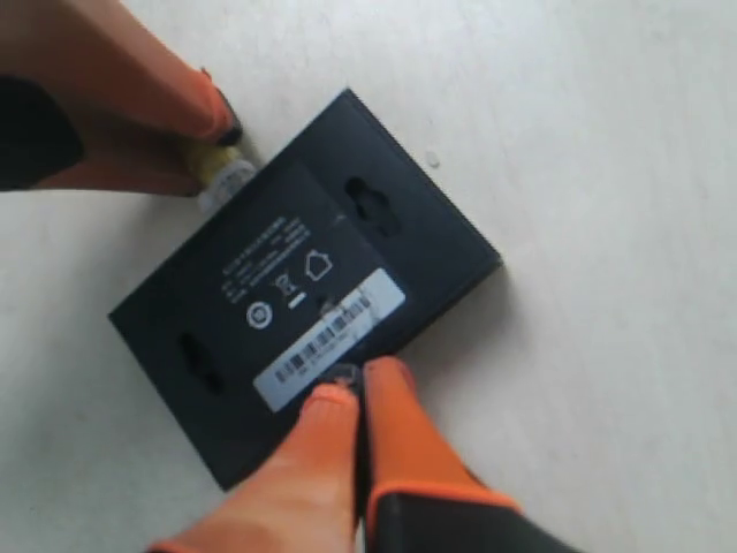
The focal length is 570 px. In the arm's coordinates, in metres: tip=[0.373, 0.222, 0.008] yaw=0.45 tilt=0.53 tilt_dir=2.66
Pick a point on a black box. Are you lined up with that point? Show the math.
Black box: at (341, 252)
Going straight down, the gripper lands at: (390, 385)
Offset right in the picture ≈ -0.005 m
Offset up in the picture ≈ 0.031 m
Picture right, in the arm's axes = (cos(yaw), sin(yaw)) = (cos(0.45), sin(0.45)) = (0.900, 0.435)
Picture up, in the arm's axes = (-sin(yaw), cos(yaw)) = (-0.435, 0.900)
Move = offset right × picture right + offset up × picture up = -0.005 × (0.900, 0.435) + 0.031 × (-0.435, 0.900) = (-0.018, 0.026) m
Goal = tip + move = (0.373, 0.222) + (-0.018, 0.026) = (0.355, 0.248) m
Distance to move = √((-0.018)² + 0.026²) = 0.032 m
Lined up (within 0.02 m)? 0.032 ≥ 0.02, so no
